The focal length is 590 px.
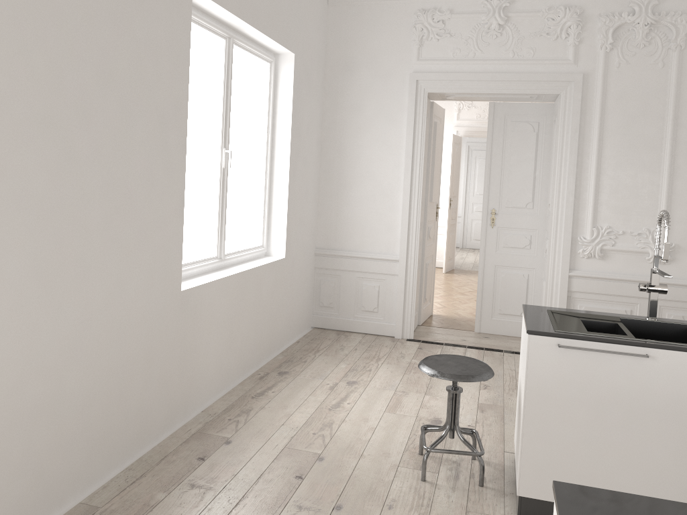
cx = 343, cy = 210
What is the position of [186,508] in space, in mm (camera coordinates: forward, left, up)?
(2702, 717, -1361)

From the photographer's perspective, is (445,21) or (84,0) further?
(445,21)

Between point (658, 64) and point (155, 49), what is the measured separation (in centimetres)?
430

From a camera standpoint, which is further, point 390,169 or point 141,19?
point 390,169

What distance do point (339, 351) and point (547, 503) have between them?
275 cm

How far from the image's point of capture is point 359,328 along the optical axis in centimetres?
595

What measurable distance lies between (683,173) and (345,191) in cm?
306

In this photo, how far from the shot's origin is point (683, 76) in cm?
515

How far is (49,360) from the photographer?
2505 mm

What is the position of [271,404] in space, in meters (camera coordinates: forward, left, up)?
(3.99, 0.49, -1.31)

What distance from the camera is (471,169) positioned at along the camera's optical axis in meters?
14.5

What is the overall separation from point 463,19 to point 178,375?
406 centimetres

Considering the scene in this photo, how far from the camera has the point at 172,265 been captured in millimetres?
3404

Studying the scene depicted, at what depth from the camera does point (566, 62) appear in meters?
5.35

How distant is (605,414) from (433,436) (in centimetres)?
123

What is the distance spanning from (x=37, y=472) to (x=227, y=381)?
1.79m

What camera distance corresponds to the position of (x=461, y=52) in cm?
562

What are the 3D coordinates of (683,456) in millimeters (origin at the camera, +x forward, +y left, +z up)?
(2583, -1480, -1073)

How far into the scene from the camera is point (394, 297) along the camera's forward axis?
5.86 m

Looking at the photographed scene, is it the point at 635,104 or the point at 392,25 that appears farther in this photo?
the point at 392,25

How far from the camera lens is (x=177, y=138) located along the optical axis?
3.37 m

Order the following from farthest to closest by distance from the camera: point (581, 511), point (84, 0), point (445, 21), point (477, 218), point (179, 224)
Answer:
point (477, 218) > point (445, 21) > point (179, 224) > point (84, 0) > point (581, 511)

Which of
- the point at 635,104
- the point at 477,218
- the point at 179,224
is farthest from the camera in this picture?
the point at 477,218
